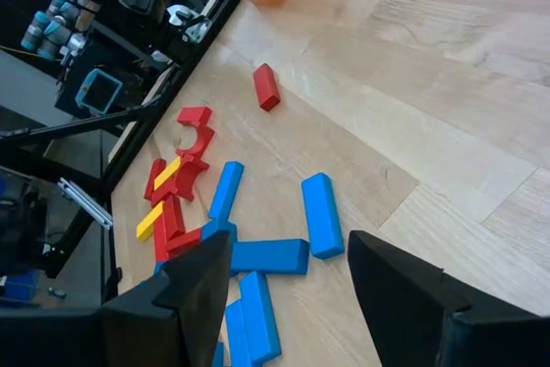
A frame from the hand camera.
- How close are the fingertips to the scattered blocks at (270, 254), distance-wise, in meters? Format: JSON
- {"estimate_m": 0.209}
